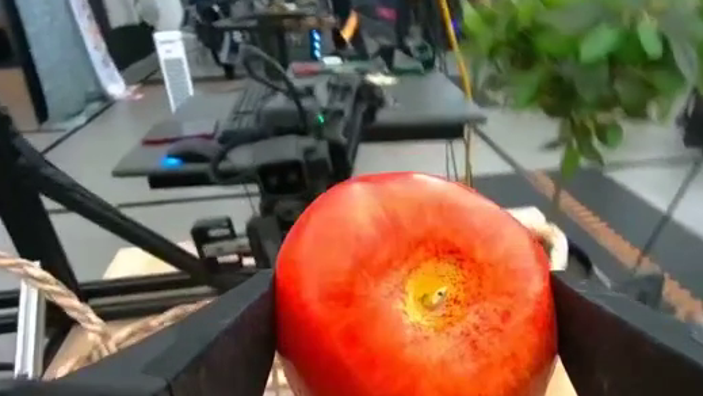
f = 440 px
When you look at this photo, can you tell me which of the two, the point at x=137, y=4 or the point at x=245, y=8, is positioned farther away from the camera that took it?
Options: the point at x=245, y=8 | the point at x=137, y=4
the point at x=137, y=4
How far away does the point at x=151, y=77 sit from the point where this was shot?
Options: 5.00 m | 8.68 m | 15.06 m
5.00 m
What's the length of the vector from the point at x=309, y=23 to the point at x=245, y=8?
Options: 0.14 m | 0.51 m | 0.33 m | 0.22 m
0.51 m
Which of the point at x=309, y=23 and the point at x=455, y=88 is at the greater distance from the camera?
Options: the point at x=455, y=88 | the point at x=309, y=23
the point at x=309, y=23
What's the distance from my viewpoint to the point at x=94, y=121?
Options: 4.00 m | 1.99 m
4.00 m
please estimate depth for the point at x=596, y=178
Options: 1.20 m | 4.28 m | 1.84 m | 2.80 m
2.80 m
